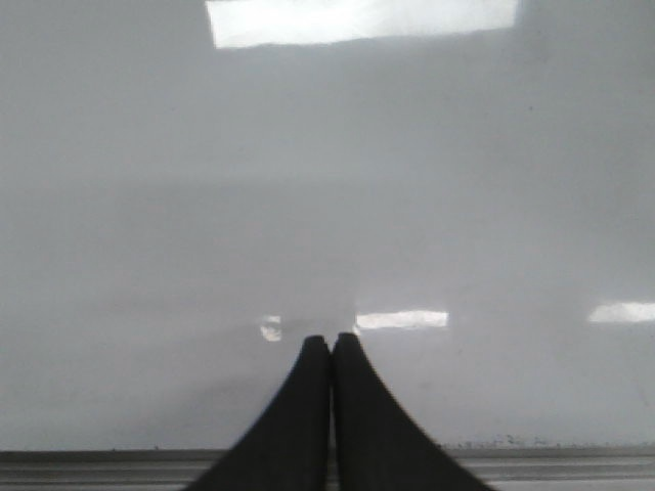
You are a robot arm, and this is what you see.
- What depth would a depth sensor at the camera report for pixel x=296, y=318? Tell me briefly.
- 0.151 m or so.
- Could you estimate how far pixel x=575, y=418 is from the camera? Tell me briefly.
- The depth is 0.152 m.
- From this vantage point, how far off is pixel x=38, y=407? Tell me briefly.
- Around 0.147 m.
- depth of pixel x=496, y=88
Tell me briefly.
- Estimated at 0.158 m.
